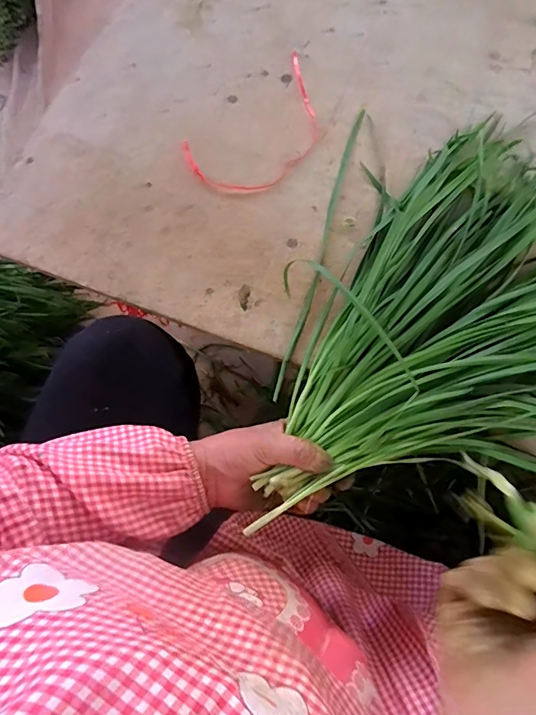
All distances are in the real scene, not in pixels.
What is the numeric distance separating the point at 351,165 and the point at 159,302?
252 mm

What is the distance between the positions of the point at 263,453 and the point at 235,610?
0.114 meters

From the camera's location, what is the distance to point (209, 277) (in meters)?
0.450

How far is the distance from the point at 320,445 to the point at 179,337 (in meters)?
0.534

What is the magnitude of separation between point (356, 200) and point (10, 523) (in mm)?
418

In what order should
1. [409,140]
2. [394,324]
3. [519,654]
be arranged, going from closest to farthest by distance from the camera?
[519,654] → [394,324] → [409,140]

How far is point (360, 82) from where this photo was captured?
0.518m

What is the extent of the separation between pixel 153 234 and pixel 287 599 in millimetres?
358

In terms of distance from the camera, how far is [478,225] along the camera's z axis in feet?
1.405

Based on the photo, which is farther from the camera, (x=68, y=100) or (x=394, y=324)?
(x=68, y=100)

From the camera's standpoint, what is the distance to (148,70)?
1.706 ft

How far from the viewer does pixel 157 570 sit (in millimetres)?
272

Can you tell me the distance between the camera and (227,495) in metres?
0.363

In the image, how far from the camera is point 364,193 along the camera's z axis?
474mm

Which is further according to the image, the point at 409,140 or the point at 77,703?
the point at 409,140

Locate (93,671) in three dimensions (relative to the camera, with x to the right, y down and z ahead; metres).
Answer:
(-0.062, 0.112, 0.160)

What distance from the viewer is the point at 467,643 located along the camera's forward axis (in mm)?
259

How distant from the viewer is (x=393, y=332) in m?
0.374

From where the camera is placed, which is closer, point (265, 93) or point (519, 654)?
point (519, 654)

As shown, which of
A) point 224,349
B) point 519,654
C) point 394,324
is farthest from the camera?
point 224,349

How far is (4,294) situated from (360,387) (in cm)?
63.5

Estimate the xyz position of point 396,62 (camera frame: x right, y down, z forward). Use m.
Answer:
(0.151, -0.346, 0.528)

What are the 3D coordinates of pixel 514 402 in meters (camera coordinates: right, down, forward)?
(0.198, 0.036, 0.360)
